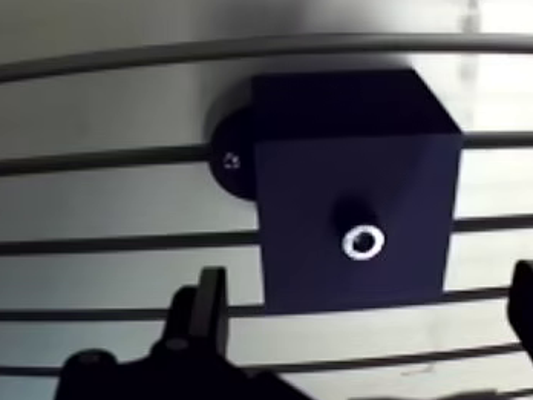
**Question:** To pick up the dark block near (359, 134), how wide is it across? Reply in plain English.
**Answer:** I'd say 2.8 in.

**Question:** Checking: how far is the dark block near (359, 134) from my camera right now? Reply in plain English.
**Answer:** Maybe 7.9 in.

